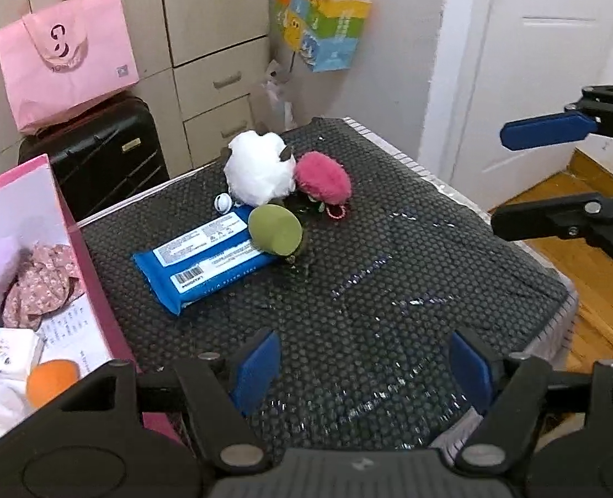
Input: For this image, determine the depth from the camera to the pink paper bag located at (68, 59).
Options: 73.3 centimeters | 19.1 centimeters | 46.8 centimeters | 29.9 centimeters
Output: 73.3 centimeters
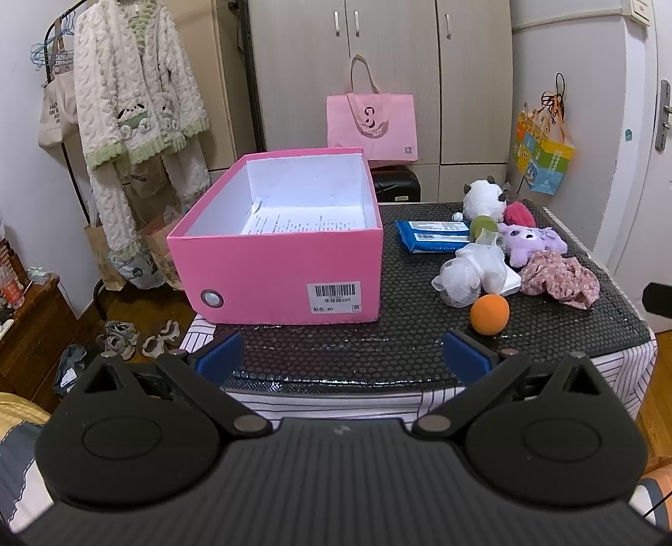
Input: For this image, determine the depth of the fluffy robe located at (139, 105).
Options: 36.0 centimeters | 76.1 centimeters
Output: 76.1 centimeters
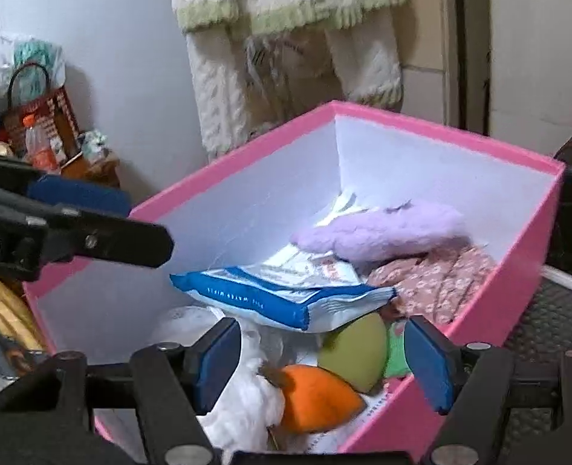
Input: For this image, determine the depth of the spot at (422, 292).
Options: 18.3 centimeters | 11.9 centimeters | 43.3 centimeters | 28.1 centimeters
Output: 28.1 centimeters
